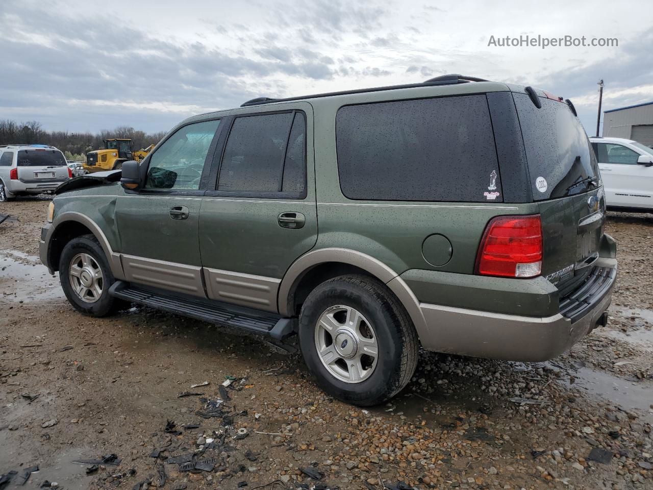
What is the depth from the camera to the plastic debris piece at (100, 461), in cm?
275.2
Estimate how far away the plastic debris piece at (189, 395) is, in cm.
350.0
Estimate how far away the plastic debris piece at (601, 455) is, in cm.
274.0
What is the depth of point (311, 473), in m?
2.62
